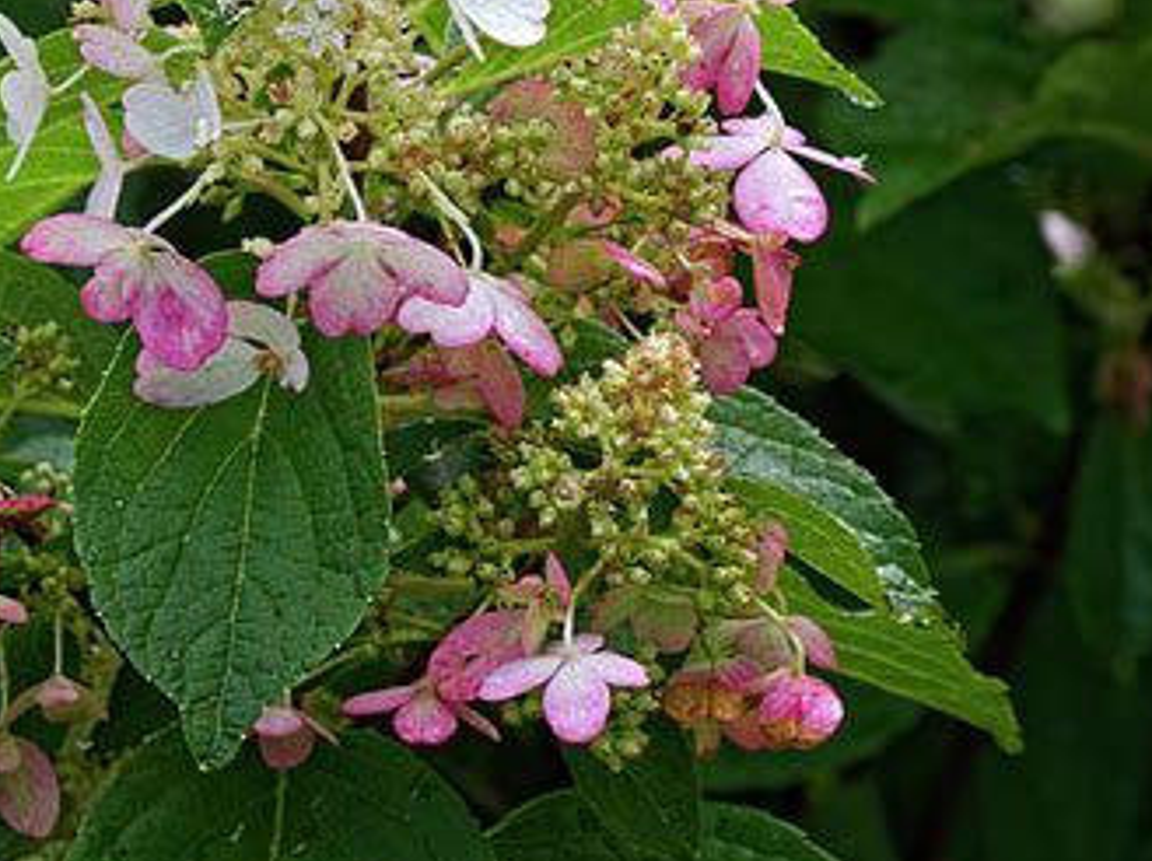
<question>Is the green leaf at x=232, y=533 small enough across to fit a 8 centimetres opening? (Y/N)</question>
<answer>Y</answer>
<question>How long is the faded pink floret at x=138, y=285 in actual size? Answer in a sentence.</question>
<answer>It's about 3.2 centimetres long.</answer>
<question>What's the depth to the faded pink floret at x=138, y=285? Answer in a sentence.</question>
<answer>It's 83.0 centimetres away.</answer>
